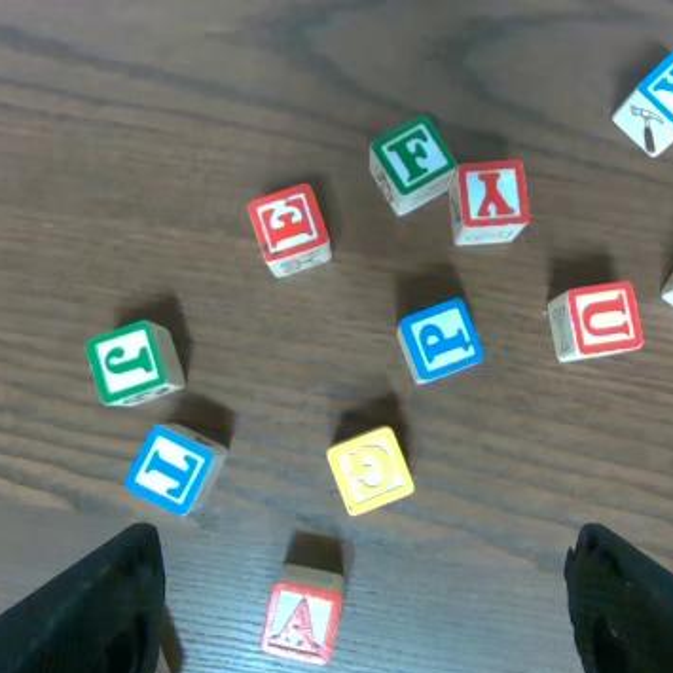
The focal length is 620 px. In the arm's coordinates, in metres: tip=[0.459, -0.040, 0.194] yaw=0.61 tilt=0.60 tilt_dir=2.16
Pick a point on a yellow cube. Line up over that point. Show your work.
Yellow cube: at (366, 461)
Going straight down, the gripper lands at: (349, 478)
Error right in the image ≈ 0.007 m
Error up in the image ≈ 0.007 m
Image right, in the arm's axes = (cos(yaw), sin(yaw)) = (cos(0.61), sin(0.61)) = (0.820, 0.573)
Image up, in the arm's axes = (-sin(yaw), cos(yaw)) = (-0.573, 0.820)
Move = error right × image right + error up × image up = 0.007 × (0.820, 0.573) + 0.007 × (-0.573, 0.820) = (0.002, 0.010) m
Goal = tip + move = (0.459, -0.040) + (0.002, 0.010) = (0.461, -0.030) m
Distance to move = √(0.002² + 0.010²) = 0.010 m
Already lined up (within 0.02 m)? 0.010 < 0.02, so yes
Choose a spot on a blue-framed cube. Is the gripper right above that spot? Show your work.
Blue-framed cube: at (438, 334)
Going straight down, the gripper lands at: (349, 478)
Error right in the image ≈ 0.038 m
Error up in the image ≈ 0.061 m
Image right, in the arm's axes = (cos(yaw), sin(yaw)) = (cos(0.61), sin(0.61)) = (0.820, 0.573)
Image up, in the arm's axes = (-sin(yaw), cos(yaw)) = (-0.573, 0.820)
Move = error right × image right + error up × image up = 0.038 × (0.820, 0.573) + 0.061 × (-0.573, 0.820) = (-0.004, 0.072) m
Goal = tip + move = (0.459, -0.040) + (-0.004, 0.072) = (0.455, 0.032) m
Distance to move = √((-0.004)² + 0.072²) = 0.072 m
Lined up (within 0.02 m)? 0.072 ≥ 0.02, so no
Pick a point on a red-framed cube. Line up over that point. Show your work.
Red-framed cube: at (287, 217)
Going straight down, the gripper lands at: (349, 478)
Error right in the image ≈ -0.030 m
Error up in the image ≈ 0.114 m
Image right, in the arm's axes = (cos(yaw), sin(yaw)) = (cos(0.61), sin(0.61)) = (0.820, 0.573)
Image up, in the arm's axes = (-sin(yaw), cos(yaw)) = (-0.573, 0.820)
Move = error right × image right + error up × image up = -0.030 × (0.820, 0.573) + 0.114 × (-0.573, 0.820) = (-0.090, 0.076) m
Goal = tip + move = (0.459, -0.040) + (-0.090, 0.076) = (0.369, 0.036) m
Distance to move = √((-0.090)² + 0.076²) = 0.118 m
Already lined up (within 0.02 m)? 0.118 ≥ 0.02, so no
